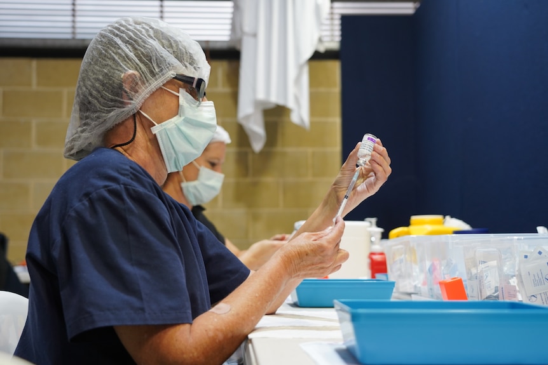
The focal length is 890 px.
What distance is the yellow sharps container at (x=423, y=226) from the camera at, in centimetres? About 194.5 cm from the camera.
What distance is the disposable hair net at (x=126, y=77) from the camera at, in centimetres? About 139.6 cm from the camera.
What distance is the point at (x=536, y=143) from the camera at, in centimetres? About 181.5 cm from the camera.
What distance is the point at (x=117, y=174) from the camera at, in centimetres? About 125.7 cm from the camera.
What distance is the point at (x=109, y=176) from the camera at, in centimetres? About 125.4 cm from the camera.
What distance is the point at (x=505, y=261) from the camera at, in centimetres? About 134.4 cm from the camera.
